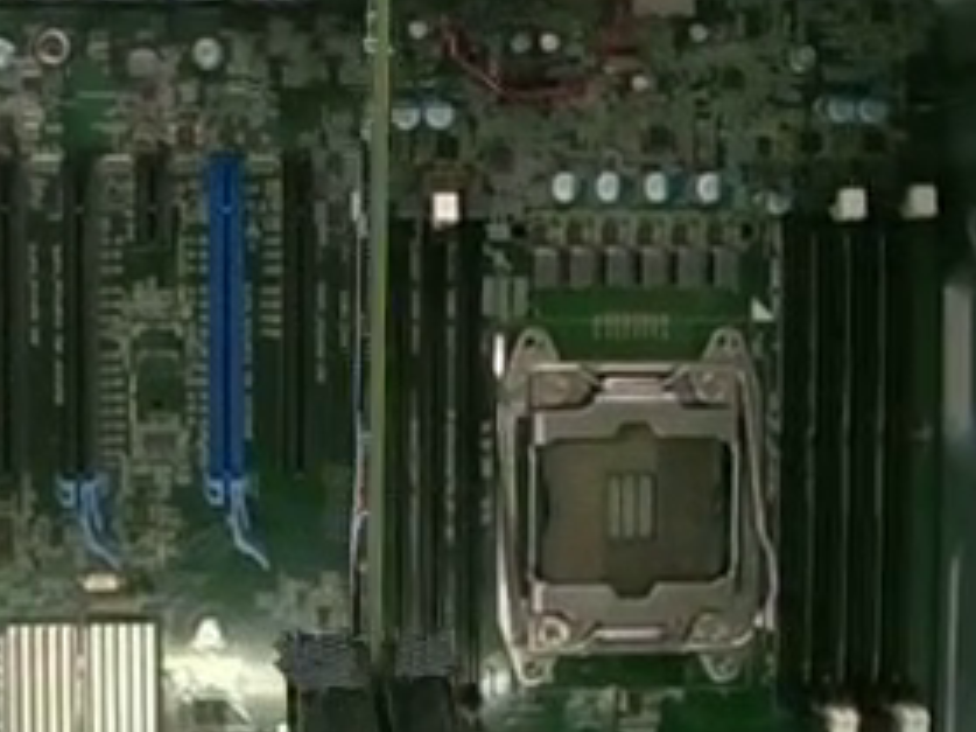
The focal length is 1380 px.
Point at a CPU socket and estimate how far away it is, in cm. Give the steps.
Location: (638, 551)
Edge pixels: (631, 367), (636, 654)
Size in the image = sqrt((636 - 631)^2 + (654 - 367)^2) = 287 px
Real size ≈ 8.3 cm
Distance = focal length * real size / size in the image = 1380 * 8.3 / 287 = 39.9 cm
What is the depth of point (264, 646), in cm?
39.6
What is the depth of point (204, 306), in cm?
39.2
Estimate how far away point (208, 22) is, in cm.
39.1
